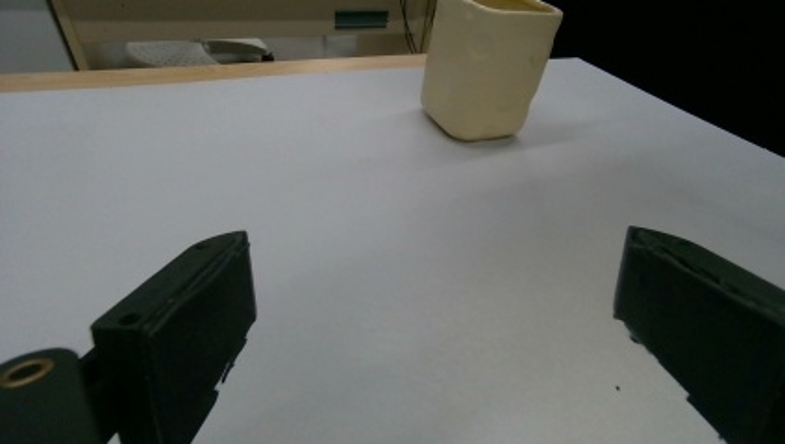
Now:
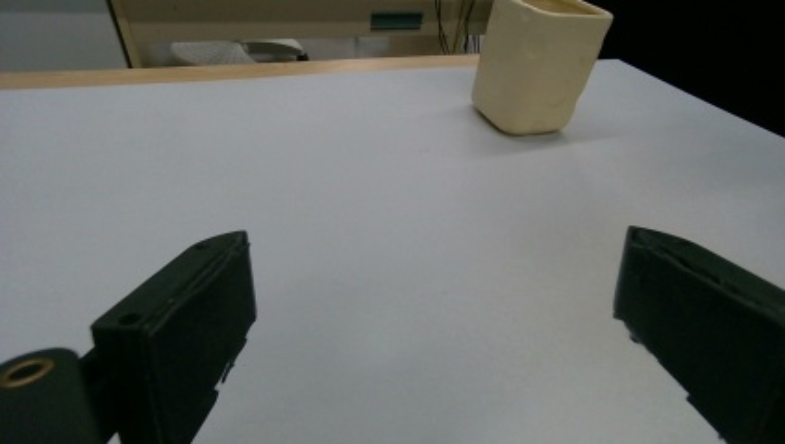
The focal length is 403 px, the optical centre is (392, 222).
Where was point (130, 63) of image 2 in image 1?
[76, 65]
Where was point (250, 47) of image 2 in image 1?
[212, 46]
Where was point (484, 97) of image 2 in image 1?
[432, 100]
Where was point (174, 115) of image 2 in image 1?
[84, 127]
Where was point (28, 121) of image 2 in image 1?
out of view
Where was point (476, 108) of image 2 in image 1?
[426, 112]
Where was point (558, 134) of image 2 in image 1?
[512, 138]
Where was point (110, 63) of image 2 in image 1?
[53, 65]
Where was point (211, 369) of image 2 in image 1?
on the gripper
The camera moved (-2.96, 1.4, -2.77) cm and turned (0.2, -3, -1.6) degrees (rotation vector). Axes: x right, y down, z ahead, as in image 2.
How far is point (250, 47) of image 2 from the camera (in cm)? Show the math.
Same point in image 1: (212, 46)
Lens distortion: small
With the camera's turn undone = (212, 46) rotated by (-0.2, 3, 1.6) degrees = (242, 47)
Disparity in x = 242 - 250 = -8 px, too small to triangulate
Estimated depth ≈ 190.6 cm
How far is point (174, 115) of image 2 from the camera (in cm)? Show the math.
Same point in image 1: (84, 127)
Lens distortion: small
With the camera's turn undone = (84, 127) rotated by (-0.2, 3, 1.6) degrees = (119, 124)
Disparity in x = 119 - 174 = -55 px
Pixels from centre = 119 - 392 = -273 px
Depth = (focal length * move right - pixels from centre * move ahead) / disparity = (403 * (-2.96) - (-273) * (-2.77)) / (-55) = (-1192.88 - 756.21) / (-55) = -1949.09 / (-55) = 35.4 cm
